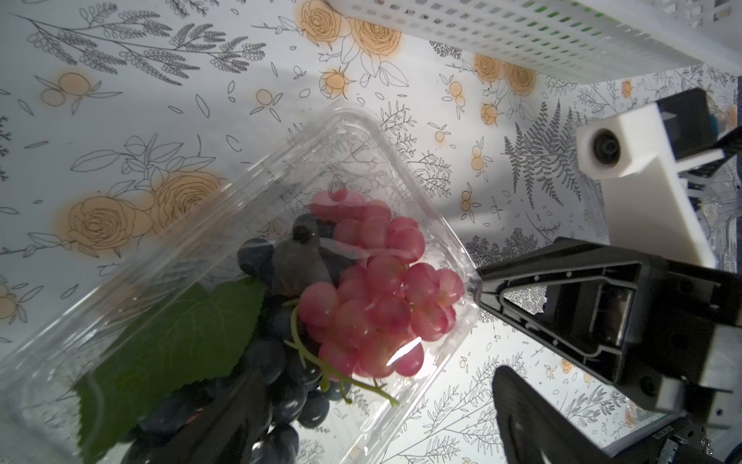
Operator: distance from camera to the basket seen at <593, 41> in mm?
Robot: roughly 177mm
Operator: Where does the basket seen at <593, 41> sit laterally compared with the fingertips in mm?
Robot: 149mm to the right
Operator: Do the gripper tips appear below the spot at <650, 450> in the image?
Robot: no
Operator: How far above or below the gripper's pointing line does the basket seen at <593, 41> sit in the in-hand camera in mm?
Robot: 116mm up
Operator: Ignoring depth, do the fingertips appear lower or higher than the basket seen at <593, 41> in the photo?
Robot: lower
